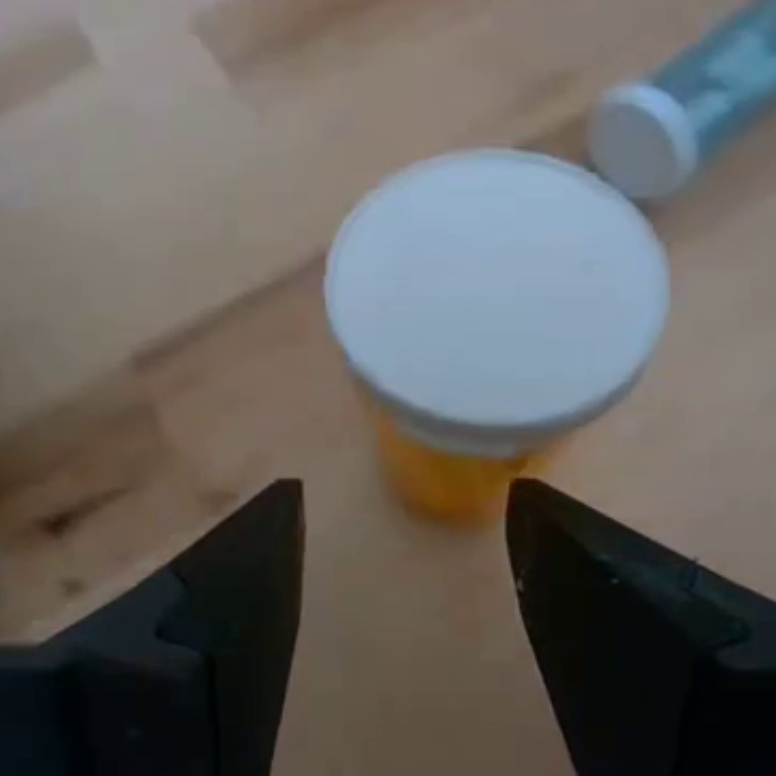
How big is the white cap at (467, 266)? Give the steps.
Real span ≈ 4.6 cm
Endpoints: (384, 183), (608, 407)
Span in the image = √((608 - 384)² + (407 - 183)²) = 317 px
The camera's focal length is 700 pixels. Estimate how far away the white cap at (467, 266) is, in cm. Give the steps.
Depth = focal length · real span / span in the image = 700 · 4.6 / 317 = 10.2 cm
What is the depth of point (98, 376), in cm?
17.5
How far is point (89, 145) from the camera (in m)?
0.199
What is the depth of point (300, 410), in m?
0.168
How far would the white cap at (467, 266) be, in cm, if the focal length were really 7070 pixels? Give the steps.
Depth = focal length · real span / span in the image = 7070 · 4.6 / 317 = 102.6 cm
